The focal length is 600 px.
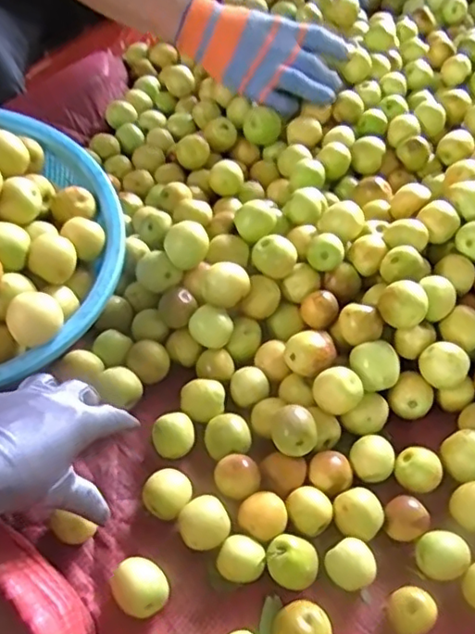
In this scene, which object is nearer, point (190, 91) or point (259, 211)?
point (259, 211)

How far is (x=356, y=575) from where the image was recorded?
1.270 ft

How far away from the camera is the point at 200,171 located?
625 mm

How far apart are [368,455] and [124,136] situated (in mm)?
434

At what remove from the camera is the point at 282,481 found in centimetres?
42.1

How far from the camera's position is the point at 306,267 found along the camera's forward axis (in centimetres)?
50.5

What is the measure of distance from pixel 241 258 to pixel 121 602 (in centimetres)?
28.8

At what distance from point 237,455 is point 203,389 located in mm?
58

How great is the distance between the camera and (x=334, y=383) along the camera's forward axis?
0.433 m

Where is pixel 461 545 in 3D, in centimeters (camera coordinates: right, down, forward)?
(15.1, 15.5, 39.8)

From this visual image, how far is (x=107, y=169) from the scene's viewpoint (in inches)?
24.59

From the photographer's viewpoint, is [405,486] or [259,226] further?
[259,226]

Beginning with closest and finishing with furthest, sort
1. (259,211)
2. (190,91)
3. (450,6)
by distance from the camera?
(259,211), (190,91), (450,6)

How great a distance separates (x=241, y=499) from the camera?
0.413 meters

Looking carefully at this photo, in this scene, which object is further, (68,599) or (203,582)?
(203,582)

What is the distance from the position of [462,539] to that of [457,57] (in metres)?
0.553

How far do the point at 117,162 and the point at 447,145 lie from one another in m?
0.336

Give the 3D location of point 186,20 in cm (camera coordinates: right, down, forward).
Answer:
(-5.2, -29.6, 62.4)

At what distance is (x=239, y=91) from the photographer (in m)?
0.639

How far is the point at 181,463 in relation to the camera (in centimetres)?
44.5

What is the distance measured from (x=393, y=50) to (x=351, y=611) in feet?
1.985

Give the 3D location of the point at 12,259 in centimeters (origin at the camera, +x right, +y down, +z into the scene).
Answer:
(-16.2, -4.0, 43.0)

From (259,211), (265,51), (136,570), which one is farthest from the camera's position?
(265,51)
